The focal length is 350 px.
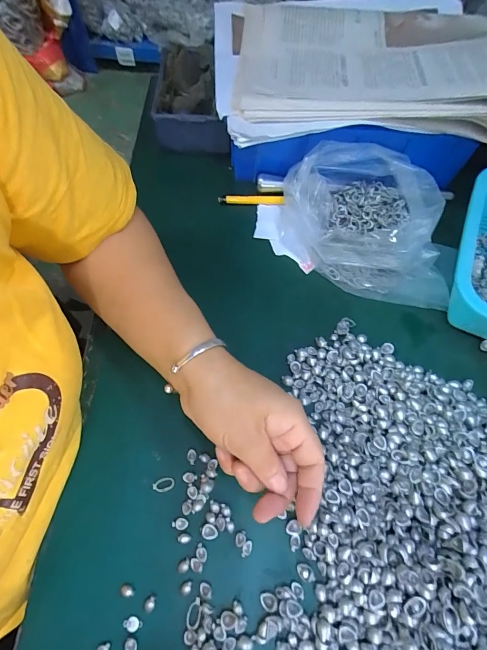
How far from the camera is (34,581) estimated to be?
0.826 ft

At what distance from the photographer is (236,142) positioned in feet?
1.134

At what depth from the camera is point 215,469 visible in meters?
0.292

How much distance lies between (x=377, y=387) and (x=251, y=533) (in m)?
0.165

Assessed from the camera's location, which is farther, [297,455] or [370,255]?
[370,255]

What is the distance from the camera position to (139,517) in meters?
0.276

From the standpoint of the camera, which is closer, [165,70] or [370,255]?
[370,255]

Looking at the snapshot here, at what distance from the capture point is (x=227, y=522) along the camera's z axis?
27.5cm

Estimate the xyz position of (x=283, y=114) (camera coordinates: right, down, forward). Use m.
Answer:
(0.039, -0.207, 0.344)

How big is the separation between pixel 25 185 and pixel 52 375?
111 millimetres

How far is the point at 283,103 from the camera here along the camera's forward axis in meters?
0.340

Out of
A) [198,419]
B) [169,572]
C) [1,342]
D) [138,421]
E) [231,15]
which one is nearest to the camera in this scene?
[1,342]

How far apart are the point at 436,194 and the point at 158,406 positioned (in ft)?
1.155

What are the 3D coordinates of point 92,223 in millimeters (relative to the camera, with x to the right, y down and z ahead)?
(-107, -71, 247)

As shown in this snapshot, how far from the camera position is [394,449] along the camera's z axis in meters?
0.292

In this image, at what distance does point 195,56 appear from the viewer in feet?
1.630

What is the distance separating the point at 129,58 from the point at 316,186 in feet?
8.294

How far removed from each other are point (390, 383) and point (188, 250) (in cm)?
29.1

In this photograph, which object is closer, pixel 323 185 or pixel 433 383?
pixel 433 383

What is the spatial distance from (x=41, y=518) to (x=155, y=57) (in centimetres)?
256.2

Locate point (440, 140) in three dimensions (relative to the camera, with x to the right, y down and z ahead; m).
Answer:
(0.201, -0.189, 0.358)

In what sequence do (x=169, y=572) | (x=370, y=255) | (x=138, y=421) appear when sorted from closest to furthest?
(x=169, y=572) < (x=138, y=421) < (x=370, y=255)

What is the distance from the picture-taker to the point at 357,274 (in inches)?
14.87
